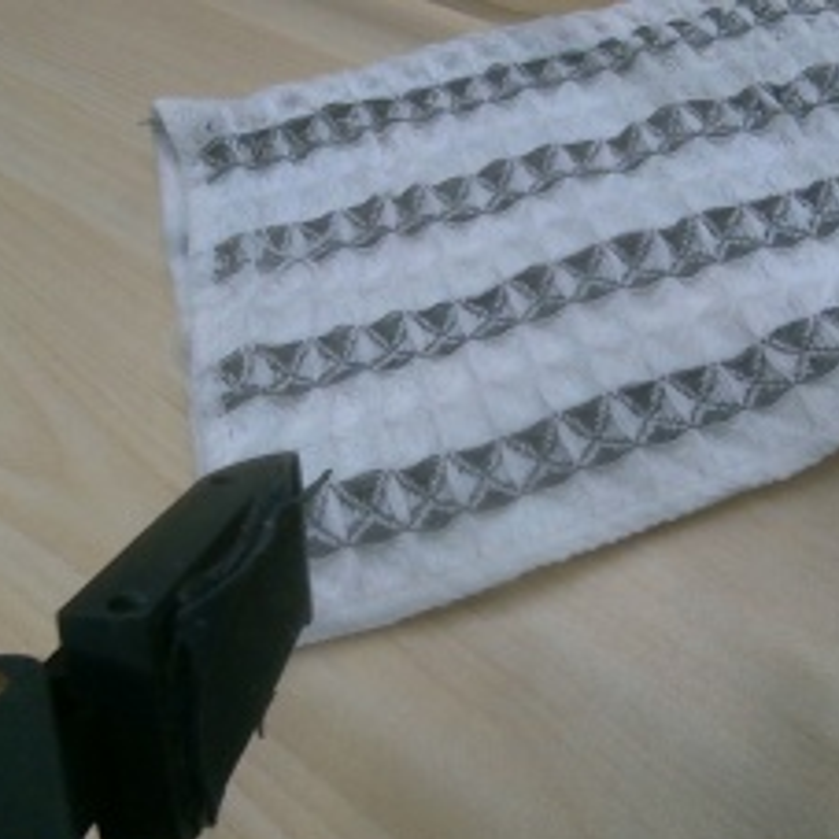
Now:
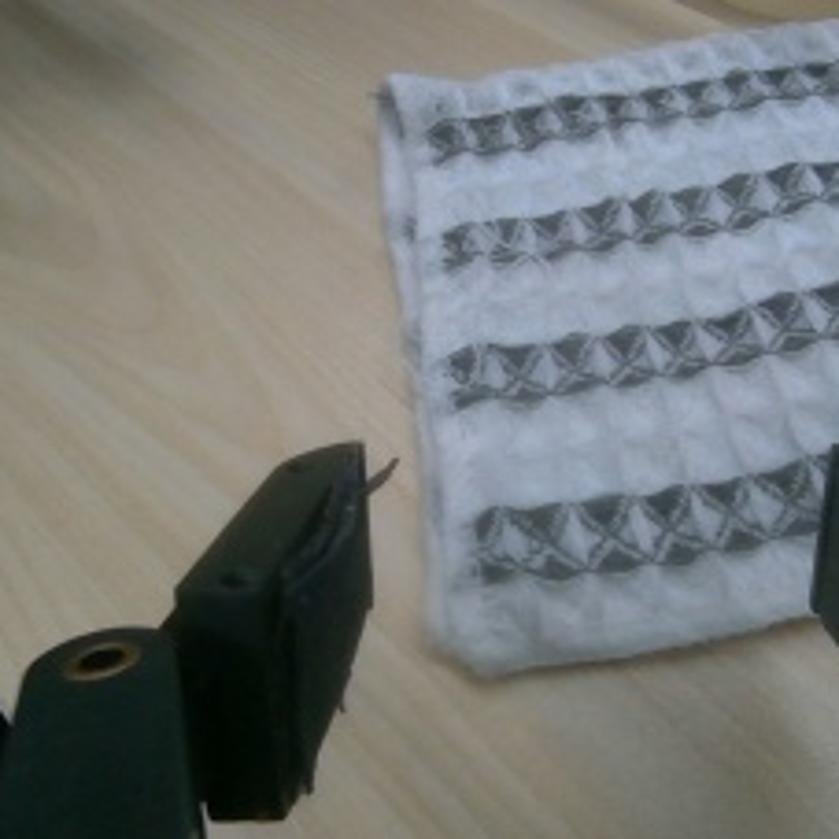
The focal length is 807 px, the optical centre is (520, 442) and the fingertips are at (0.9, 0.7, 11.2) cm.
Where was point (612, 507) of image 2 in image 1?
[371, 483]
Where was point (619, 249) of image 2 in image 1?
[383, 242]
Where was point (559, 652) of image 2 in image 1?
[325, 627]
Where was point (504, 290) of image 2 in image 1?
[273, 293]
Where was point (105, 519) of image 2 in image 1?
out of view
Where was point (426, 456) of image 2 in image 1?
[197, 458]
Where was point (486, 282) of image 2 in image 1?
[254, 288]
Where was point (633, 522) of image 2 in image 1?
[390, 495]
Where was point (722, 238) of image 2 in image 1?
[482, 221]
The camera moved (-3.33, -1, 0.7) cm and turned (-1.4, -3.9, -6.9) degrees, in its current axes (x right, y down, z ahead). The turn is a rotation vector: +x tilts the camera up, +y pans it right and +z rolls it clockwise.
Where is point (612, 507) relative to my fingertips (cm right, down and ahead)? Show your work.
In image 1: (371, 483)
Lens distortion: small
Without the rotation = (371, 483) rotated by (1.4, 3.9, 6.9) degrees = (425, 448)
Shift in x = 425 - 612 = -187 px
Pixels from centre = 425 - 520 = -95 px
Depth = (focal length * move right - pixels from centre * move ahead) / shift = (807 * (-3.33) - (-95) * 0.7) / (-187) = (-2687.31 - (-66.5)) / (-187) = -2620.81 / (-187) = 14.0 cm
Right of the camera = (x - centre x) * depth / focal length = (612 - 520) * 14.0 / 807 = 1.6 cm
Down from the camera = (y - centre y) * depth / focal length = (507 - 442) * 14.0 / 807 = 1.1 cm
From the fingertips = (right, down, depth) - fingertips = (1.6, 1.1, 14.0) - (0.9, 0.7, 11.2) = (0.7, 0.4, 2.8) cm
Between the fingers? no
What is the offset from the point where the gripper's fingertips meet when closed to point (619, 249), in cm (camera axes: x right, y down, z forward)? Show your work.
In image 1: (383, 242)
Lens distortion: small
Without the rotation = (383, 242) rotated by (1.4, 3.9, 6.9) degrees = (464, 211)
Shift in x = 464 - 619 = -155 px
Pixels from centre = 464 - 520 = -56 px
Depth = (focal length * move right - pixels from centre * move ahead) / shift = (807 * (-3.33) - (-56) * 0.7) / (-155) = (-2687.31 - (-39.2)) / (-155) = -2648.11 / (-155) = 17.1 cm
Right of the camera = (x - centre x) * depth / focal length = (619 - 520) * 17.1 / 807 = 2.1 cm
Down from the camera = (y - centre y) * depth / focal length = (249 - 442) * 17.1 / 807 = -4.1 cm
From the fingertips = (right, down, depth) - fingertips = (2.1, -4.1, 17.1) - (0.9, 0.7, 11.2) = (1.2, -4.8, 5.9) cm
Between the fingers? no
